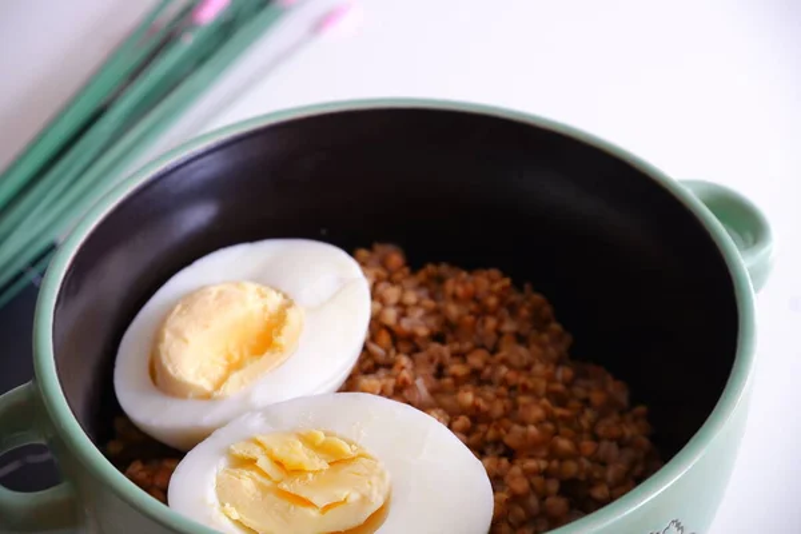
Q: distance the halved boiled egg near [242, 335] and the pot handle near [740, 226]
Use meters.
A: 0.107
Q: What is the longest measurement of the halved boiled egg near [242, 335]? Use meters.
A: 0.057
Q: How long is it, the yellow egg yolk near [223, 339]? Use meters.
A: 0.033
